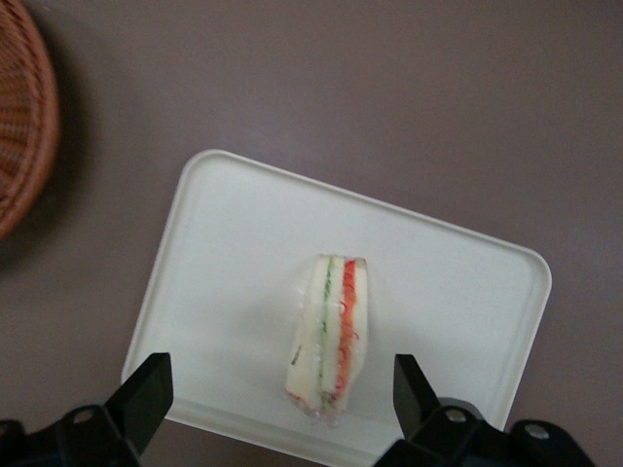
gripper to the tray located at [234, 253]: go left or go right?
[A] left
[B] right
[A] left

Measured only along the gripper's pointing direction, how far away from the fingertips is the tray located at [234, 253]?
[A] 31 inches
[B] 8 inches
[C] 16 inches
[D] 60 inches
[B] 8 inches

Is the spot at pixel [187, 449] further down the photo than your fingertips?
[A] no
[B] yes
[B] yes

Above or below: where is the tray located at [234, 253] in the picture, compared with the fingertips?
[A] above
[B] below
[A] above

